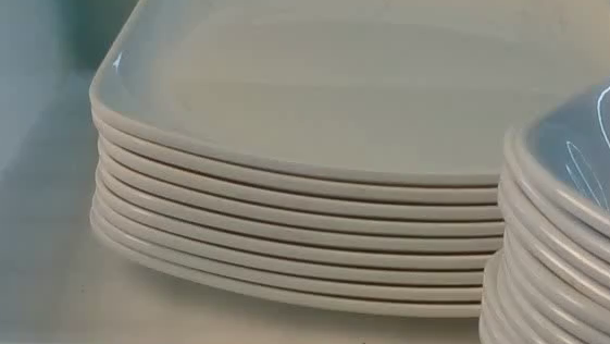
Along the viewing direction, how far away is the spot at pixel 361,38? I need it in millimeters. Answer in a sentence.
Measured from the camera, the spot at pixel 361,38 is 535 millimeters away.
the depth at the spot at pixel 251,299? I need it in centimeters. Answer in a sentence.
The spot at pixel 251,299 has a depth from the camera of 40.4 centimeters.
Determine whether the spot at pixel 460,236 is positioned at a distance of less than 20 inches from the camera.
yes
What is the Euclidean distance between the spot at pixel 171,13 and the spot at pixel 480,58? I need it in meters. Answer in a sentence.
Measured in 3D, the distance from the spot at pixel 171,13 to the spot at pixel 480,58 is 0.162 meters.
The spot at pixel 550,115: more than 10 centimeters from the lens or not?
yes
